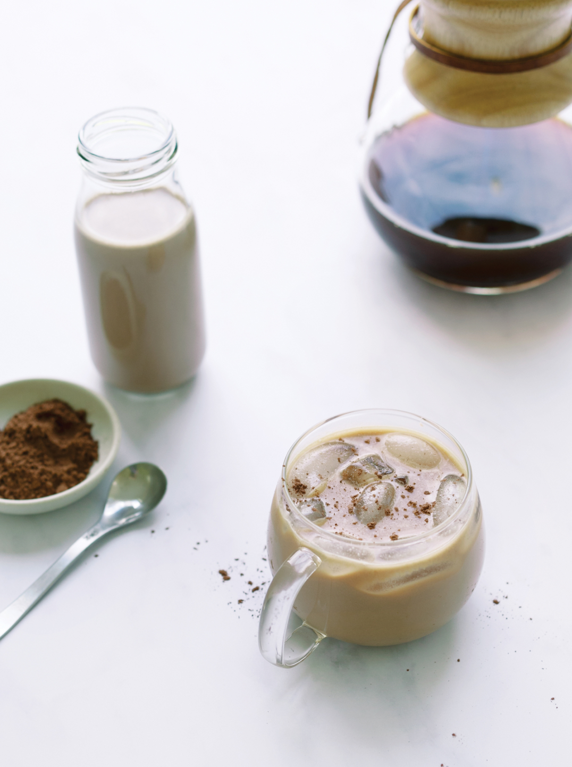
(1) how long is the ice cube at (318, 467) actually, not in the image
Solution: 33 millimetres
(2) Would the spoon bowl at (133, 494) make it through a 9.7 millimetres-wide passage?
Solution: No
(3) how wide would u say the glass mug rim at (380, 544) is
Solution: 77 millimetres
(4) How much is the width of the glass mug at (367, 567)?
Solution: 92 millimetres
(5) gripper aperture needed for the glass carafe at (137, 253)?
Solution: 60 millimetres
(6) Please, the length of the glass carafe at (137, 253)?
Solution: 142 millimetres
